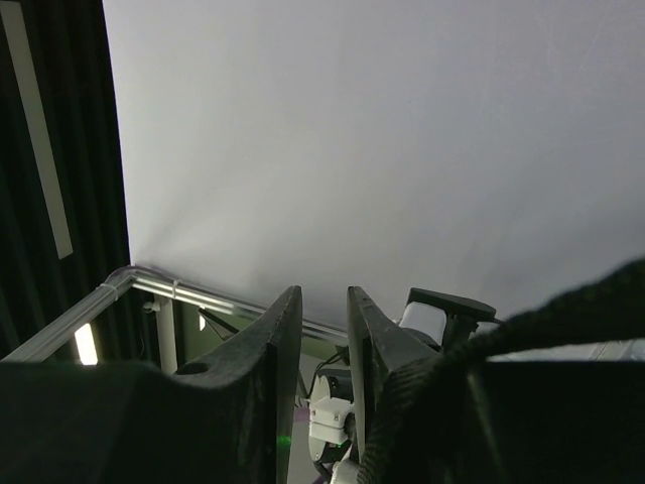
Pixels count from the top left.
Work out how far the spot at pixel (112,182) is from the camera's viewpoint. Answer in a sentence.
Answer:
The depth is 2167 millimeters.
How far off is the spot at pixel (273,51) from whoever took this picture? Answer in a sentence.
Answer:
It's roughly 573 millimeters from the lens.
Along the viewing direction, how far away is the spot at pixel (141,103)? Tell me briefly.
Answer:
Somewhere near 668 millimeters.
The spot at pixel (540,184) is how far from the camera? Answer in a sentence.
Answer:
I'd say 566 millimeters.
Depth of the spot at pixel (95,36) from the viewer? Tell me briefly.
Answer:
Around 1858 millimeters.
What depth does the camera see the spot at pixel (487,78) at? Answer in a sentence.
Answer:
I'd say 521 millimeters.
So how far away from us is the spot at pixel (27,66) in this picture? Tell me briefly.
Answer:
About 1610 millimeters.
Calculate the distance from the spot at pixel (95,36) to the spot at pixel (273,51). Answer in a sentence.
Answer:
The distance is about 1792 millimeters.
